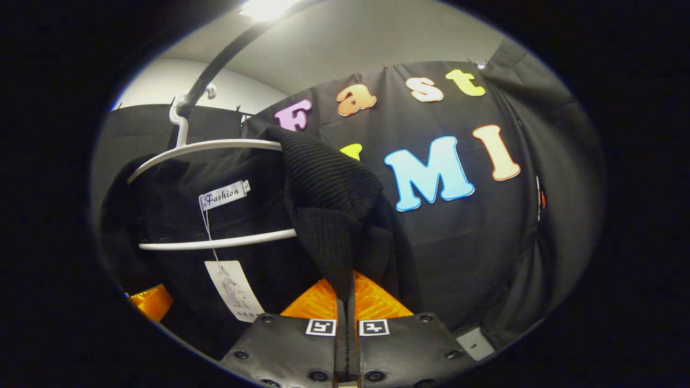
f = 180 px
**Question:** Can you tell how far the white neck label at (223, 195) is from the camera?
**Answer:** 12.4 cm

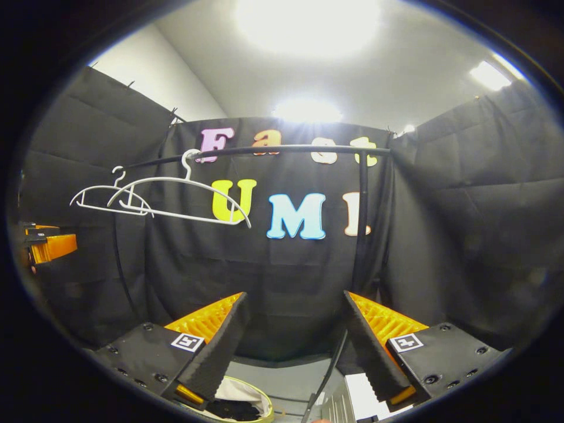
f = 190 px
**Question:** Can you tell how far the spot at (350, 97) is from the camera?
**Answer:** 229.0 cm

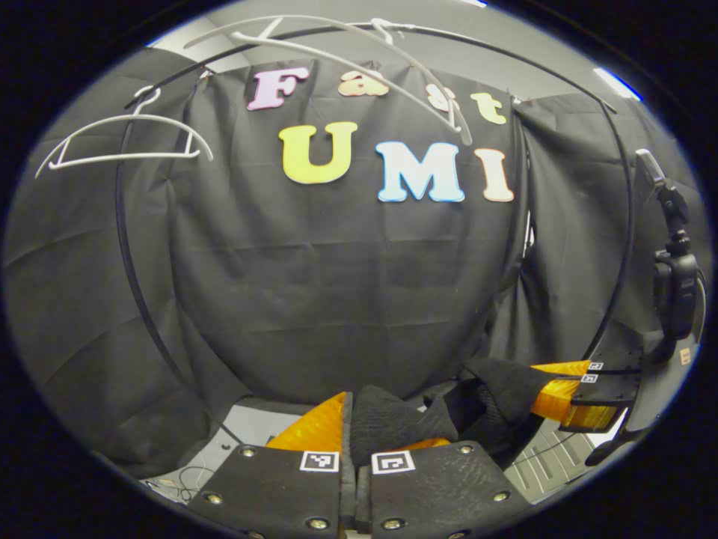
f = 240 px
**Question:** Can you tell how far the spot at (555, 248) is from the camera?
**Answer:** 77.7 cm

